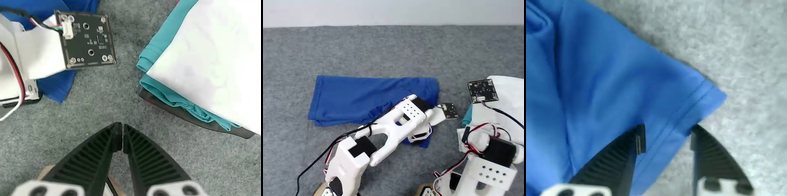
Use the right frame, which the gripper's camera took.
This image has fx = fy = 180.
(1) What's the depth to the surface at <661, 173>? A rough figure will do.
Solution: 0.14 metres.
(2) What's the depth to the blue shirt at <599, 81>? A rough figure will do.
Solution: 0.10 metres.
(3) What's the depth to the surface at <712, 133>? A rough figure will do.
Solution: 0.13 metres.
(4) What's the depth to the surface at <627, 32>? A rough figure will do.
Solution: 0.09 metres.
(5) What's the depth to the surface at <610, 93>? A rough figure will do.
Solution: 0.11 metres.
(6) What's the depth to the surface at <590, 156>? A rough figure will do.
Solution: 0.12 metres.
